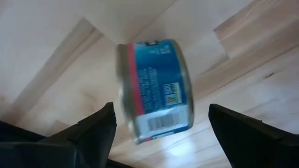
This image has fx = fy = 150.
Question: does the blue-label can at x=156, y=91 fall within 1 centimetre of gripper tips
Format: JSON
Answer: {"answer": false}

